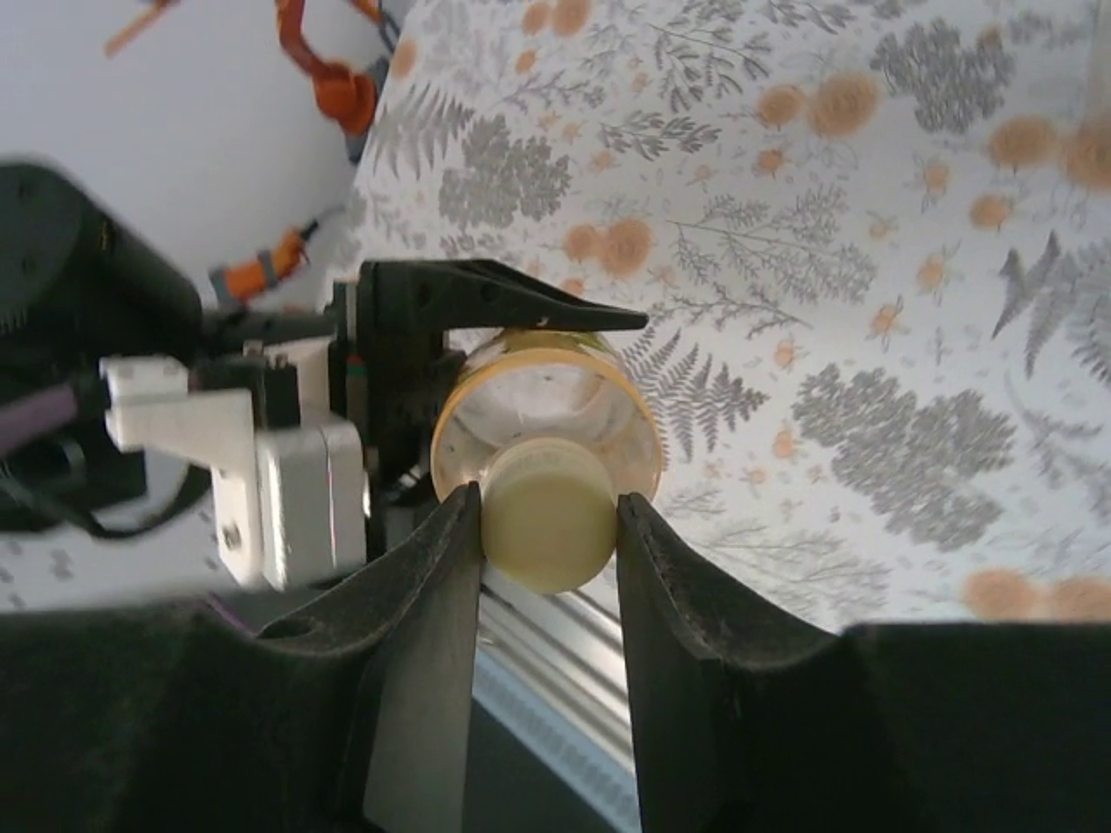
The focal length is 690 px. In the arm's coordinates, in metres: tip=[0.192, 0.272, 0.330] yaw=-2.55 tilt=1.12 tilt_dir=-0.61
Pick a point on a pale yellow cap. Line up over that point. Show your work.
Pale yellow cap: at (547, 516)
Spot straight below the gripper: (550, 501)
Offset right in the picture ≈ 0.004 m
Offset up in the picture ≈ -0.003 m
Picture right, in the arm's axes = (cos(yaw), sin(yaw)) = (cos(-2.55), sin(-2.55)) = (-0.830, -0.558)
Picture up, in the arm's axes = (-sin(yaw), cos(yaw)) = (0.558, -0.830)
Move = offset right * picture right + offset up * picture up = 0.004 * (-0.830, -0.558) + (-0.003) * (0.558, -0.830) = (-0.005, 0.000) m
Goal = tip + move = (0.192, 0.272) + (-0.005, 0.000) = (0.187, 0.272) m
Distance to move = sqrt((-0.005)^2 + 0.000^2) = 0.005 m
Lined up to begin with (within 0.02 m)? 0.005 < 0.02, so yes
